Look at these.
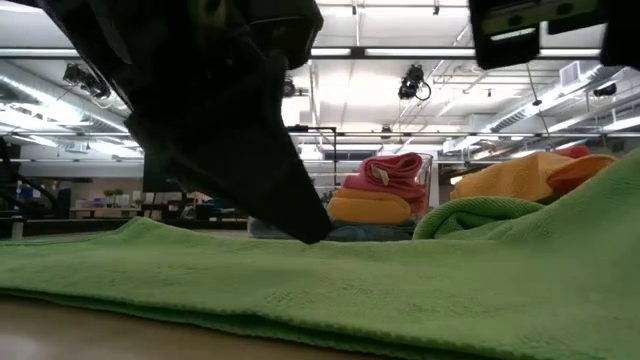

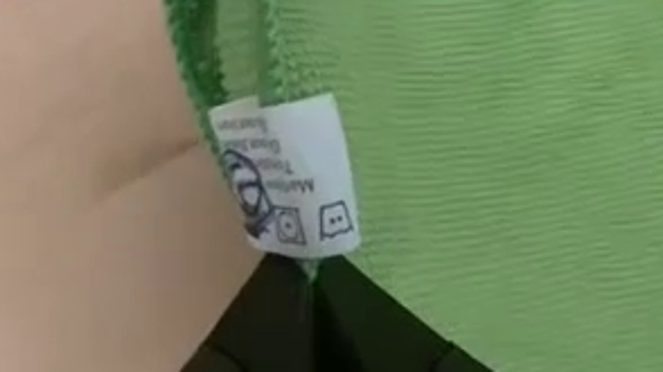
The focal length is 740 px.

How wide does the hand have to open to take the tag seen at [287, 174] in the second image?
1.7 centimetres
